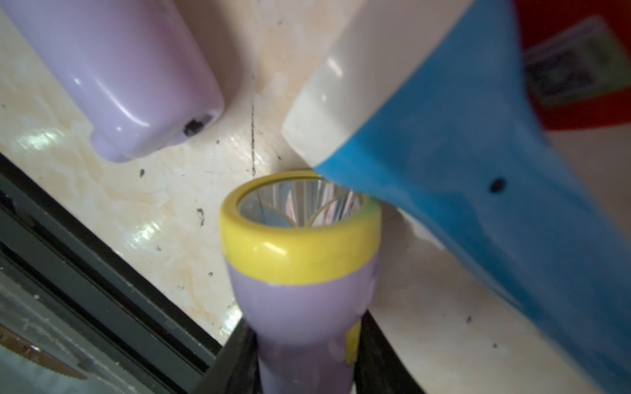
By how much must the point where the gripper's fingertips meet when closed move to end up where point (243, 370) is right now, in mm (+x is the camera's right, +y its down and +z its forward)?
(-19, -2, -31)

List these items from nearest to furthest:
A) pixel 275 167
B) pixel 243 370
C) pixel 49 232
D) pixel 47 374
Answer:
1. pixel 243 370
2. pixel 275 167
3. pixel 49 232
4. pixel 47 374

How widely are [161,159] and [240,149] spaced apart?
0.036m

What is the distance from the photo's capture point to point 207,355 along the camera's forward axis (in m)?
0.122

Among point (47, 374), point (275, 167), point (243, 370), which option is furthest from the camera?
point (47, 374)

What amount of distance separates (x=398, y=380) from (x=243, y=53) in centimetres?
10.4

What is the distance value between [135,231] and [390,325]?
5.04 inches

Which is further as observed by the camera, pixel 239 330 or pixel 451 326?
pixel 451 326

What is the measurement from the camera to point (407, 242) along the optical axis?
0.292 feet

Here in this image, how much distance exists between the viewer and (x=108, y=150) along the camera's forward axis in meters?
0.066

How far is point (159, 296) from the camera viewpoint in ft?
0.386

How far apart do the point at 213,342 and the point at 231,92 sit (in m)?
0.121

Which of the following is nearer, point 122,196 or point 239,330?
point 239,330

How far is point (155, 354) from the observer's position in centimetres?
12.8

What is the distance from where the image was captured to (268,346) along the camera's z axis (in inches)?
2.52

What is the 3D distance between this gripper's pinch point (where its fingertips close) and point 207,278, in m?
0.052

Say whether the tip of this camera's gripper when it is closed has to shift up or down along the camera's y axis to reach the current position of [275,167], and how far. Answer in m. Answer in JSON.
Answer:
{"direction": "up", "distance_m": 0.059}

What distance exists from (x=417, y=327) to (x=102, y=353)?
176 millimetres

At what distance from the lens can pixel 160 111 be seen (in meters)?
0.056

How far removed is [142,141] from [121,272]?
0.093 meters

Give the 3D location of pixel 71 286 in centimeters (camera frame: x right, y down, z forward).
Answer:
(-13.0, 5.0, 12.2)

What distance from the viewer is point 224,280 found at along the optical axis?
0.108 meters

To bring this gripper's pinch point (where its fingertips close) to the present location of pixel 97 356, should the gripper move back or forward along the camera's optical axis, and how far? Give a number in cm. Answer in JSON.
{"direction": "forward", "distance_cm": 3.6}

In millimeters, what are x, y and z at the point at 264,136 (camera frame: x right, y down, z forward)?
(-16, -19, 85)

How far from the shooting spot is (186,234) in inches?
4.07

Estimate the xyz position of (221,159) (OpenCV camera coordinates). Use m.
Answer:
(-0.035, -0.012, 0.090)
